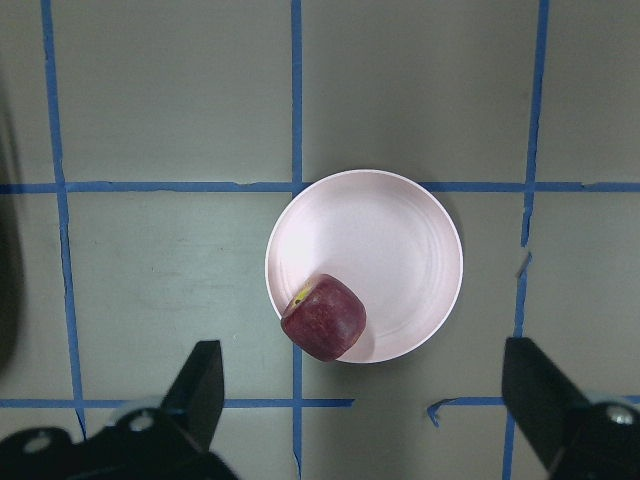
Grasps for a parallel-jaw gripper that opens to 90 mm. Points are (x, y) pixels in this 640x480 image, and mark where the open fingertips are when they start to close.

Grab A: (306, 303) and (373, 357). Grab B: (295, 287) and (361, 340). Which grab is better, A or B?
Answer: B

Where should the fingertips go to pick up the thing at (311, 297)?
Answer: [[293, 287], [356, 347]]

